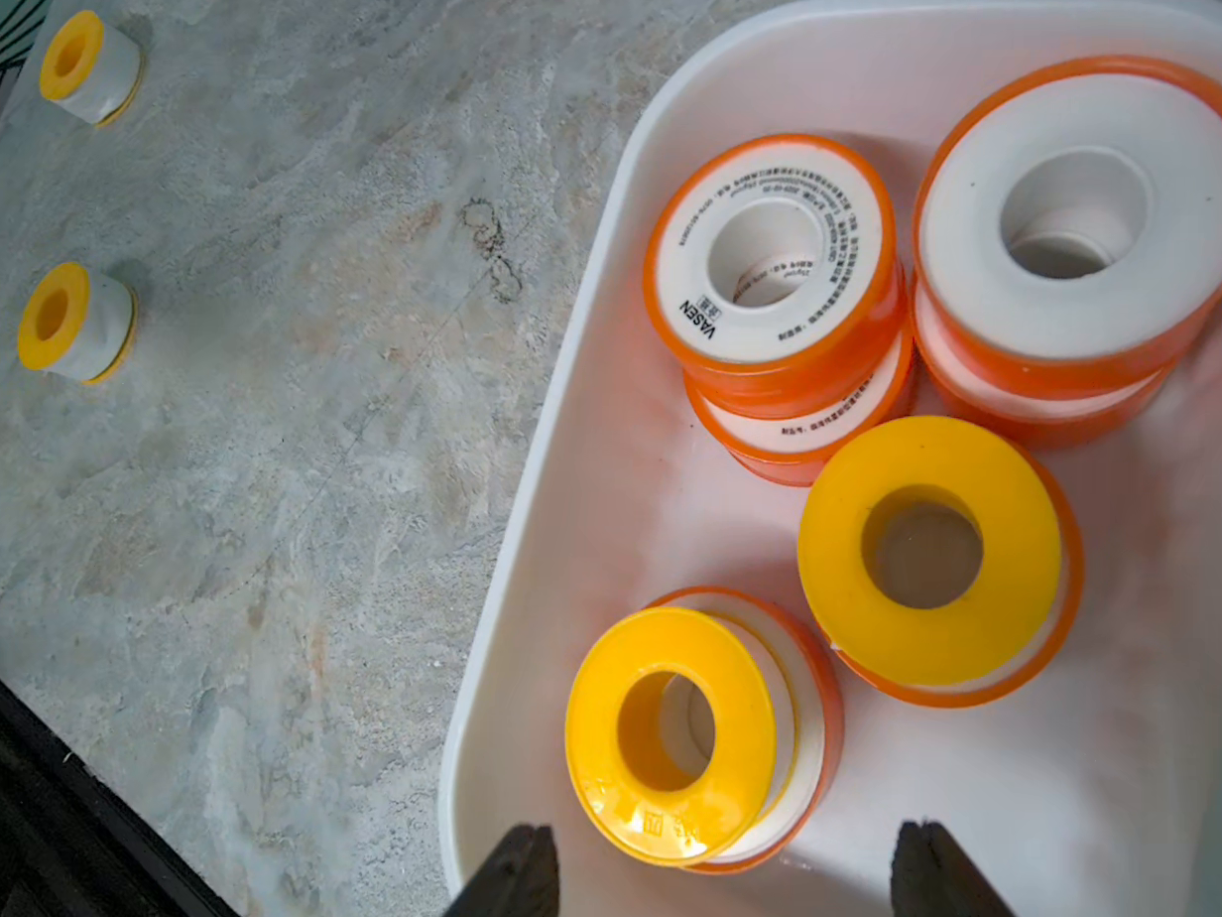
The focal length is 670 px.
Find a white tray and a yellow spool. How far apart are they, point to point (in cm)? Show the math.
White tray: pixel (1084, 781), depth ≈ 17.3 cm
Yellow spool: pixel (945, 649), depth ≈ 14.7 cm
Gap across the image ≈ 5.9 cm
Depth gap = 17.3 − 14.7 = 2.6 cm
Straight-line distance = √(gap across the image² + depth gap²) = √(5.9² + 2.6²) = 6.4 cm
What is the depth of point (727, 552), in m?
0.218
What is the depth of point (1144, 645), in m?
0.175
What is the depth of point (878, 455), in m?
0.160
